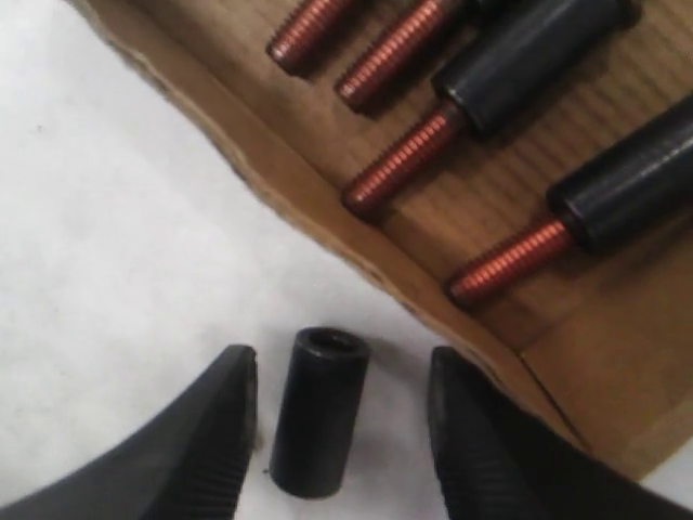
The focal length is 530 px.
The cardboard box seen at (607,358) and the black sleeve seen at (319,412) sit about 6 cm from each other.
The real-world width of the black sleeve seen at (319,412) is close to 2 cm.
The estimated depth of the black sleeve seen at (319,412) from the camera is 12 cm.
End to end, the black sleeve seen at (319,412) spans about 4 cm.
